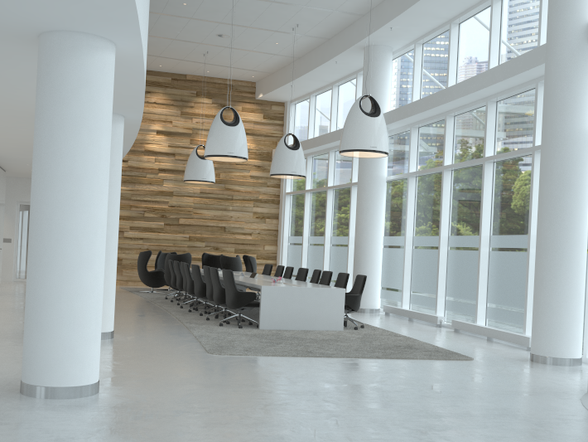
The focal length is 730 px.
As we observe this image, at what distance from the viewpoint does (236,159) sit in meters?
14.6

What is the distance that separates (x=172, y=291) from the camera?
20.7 meters

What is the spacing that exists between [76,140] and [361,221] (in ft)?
37.1

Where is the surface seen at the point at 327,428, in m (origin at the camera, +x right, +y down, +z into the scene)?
(0.26, 1.59, 5.60)

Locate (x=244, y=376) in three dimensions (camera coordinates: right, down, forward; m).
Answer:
(-0.52, 1.64, 7.70)

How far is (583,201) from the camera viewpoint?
9.90 meters

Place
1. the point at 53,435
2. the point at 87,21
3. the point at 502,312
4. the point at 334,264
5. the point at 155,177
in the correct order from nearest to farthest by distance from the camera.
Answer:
the point at 53,435, the point at 87,21, the point at 502,312, the point at 334,264, the point at 155,177

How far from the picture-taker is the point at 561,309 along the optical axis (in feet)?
32.2

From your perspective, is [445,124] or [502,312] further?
[445,124]

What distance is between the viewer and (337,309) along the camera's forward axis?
12.6 m

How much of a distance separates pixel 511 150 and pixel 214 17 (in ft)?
26.3

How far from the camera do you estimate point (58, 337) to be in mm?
6116

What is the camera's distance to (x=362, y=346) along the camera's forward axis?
10620 millimetres

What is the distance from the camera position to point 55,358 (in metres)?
6.11

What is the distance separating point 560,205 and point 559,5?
2697 millimetres

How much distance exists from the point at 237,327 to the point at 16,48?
6615 mm

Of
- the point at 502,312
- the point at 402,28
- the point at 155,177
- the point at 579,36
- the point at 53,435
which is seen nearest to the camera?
the point at 53,435

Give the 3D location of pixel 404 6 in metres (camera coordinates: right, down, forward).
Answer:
(2.17, -4.22, 14.68)

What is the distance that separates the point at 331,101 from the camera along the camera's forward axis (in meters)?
21.0

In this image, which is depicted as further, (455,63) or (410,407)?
(455,63)

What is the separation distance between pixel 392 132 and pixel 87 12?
12.3 meters

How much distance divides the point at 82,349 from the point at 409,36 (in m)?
12.1
